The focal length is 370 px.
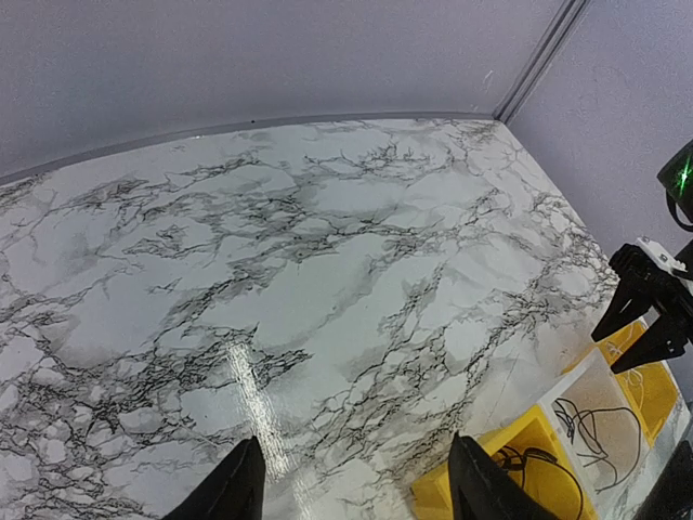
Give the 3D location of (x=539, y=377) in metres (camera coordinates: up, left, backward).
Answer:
(-0.130, -0.220, -0.380)

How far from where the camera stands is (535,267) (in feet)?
1.56

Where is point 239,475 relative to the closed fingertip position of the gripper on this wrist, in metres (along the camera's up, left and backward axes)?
(0.004, 0.028, 0.019)

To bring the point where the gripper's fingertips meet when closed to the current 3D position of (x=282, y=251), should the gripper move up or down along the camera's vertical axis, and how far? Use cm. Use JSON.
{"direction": "up", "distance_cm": 6.9}

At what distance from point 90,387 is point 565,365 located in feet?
1.71

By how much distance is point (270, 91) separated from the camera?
0.47 m

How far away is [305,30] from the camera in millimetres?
403

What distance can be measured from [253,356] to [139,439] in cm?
12.8

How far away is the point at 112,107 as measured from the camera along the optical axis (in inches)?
14.22

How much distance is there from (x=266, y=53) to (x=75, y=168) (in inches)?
11.30

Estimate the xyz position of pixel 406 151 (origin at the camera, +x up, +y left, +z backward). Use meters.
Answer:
(0.175, -0.080, -0.529)

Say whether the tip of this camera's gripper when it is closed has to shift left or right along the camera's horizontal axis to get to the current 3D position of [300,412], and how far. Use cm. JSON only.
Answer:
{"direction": "left", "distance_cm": 4.7}

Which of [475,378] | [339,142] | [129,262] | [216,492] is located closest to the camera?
[216,492]

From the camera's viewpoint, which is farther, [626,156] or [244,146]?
[626,156]

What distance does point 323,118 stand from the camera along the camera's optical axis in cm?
52.1

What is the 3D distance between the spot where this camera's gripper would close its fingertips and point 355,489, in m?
0.23

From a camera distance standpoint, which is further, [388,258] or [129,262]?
[388,258]

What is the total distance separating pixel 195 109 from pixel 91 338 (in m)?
0.32

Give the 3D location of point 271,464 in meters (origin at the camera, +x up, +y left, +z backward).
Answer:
(-0.162, 0.068, -0.268)

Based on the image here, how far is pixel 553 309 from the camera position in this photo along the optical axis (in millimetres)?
444

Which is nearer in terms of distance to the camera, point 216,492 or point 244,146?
point 216,492

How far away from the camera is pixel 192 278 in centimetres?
33.4

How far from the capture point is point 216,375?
294 mm

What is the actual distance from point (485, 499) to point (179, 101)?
506mm

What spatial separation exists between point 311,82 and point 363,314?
0.34 m

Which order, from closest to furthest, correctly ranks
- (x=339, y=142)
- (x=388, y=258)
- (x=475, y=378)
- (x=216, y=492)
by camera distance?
(x=216, y=492), (x=475, y=378), (x=388, y=258), (x=339, y=142)

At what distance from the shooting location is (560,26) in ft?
1.71
